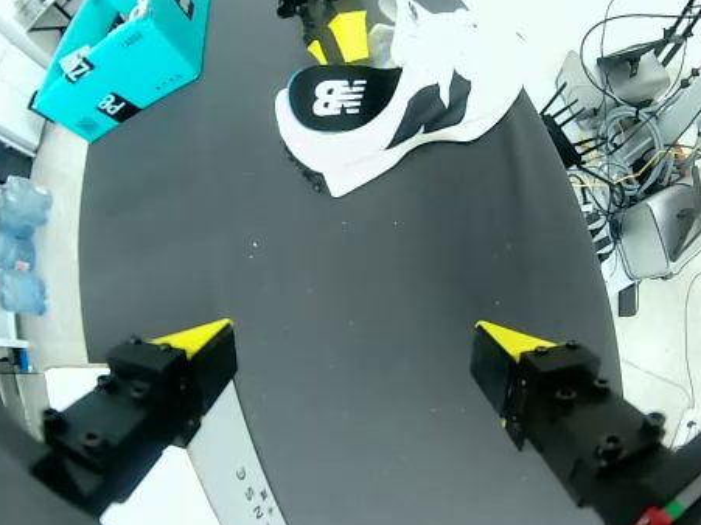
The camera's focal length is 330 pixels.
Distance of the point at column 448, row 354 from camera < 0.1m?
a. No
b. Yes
a
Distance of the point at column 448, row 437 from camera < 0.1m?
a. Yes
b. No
b
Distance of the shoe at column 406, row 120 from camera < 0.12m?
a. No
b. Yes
a
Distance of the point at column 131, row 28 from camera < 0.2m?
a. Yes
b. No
b
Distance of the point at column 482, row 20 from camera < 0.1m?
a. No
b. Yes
a
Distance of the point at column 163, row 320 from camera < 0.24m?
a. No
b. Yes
a
